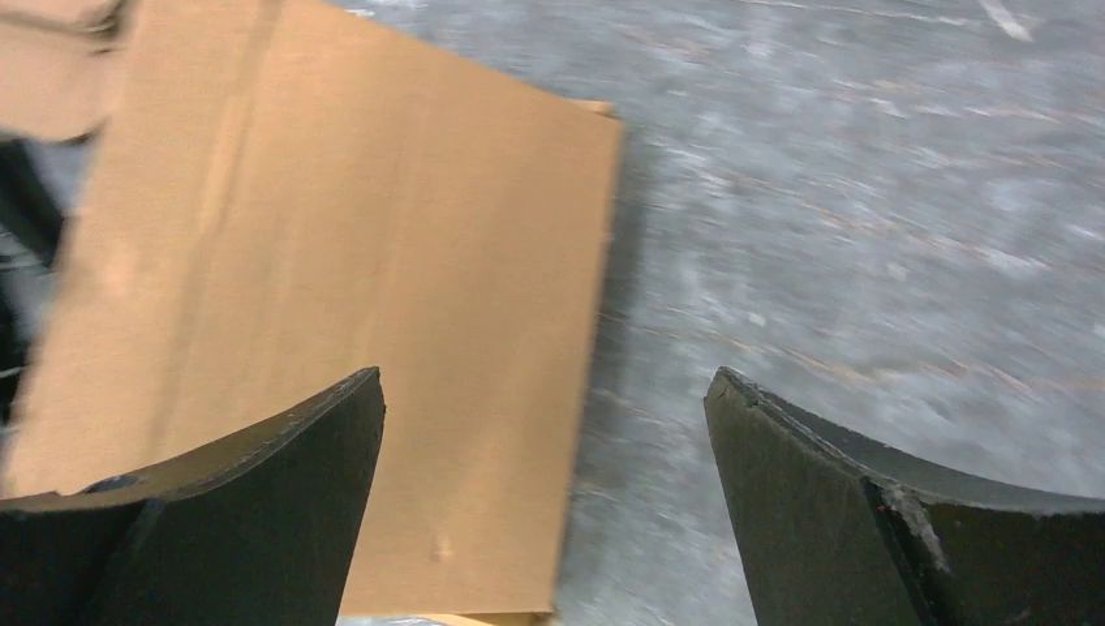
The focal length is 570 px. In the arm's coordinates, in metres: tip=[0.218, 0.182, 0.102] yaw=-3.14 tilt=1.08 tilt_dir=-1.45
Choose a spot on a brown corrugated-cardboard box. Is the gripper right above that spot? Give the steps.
Brown corrugated-cardboard box: pixel (343, 218)
Spot straight below the gripper: (582, 390)
Error right in the picture ≈ -0.071 m
Error up in the picture ≈ 0.054 m
Picture right, in the arm's axes = (cos(yaw), sin(yaw)) = (cos(-3.14), sin(-3.14)) = (-1.000, -0.002)
Picture up, in the arm's axes = (-sin(yaw), cos(yaw)) = (0.002, -1.000)
Move = error right × picture right + error up × picture up = -0.071 × (-1.000, -0.002) + 0.054 × (0.002, -1.000) = (0.071, -0.054) m
Target = tip + move = (0.218, 0.182) + (0.071, -0.054) = (0.289, 0.128) m
Distance to move = √(0.071² + (-0.054)²) = 0.089 m
Lined up (within 0.02 m)? 0.089 ≥ 0.02, so no
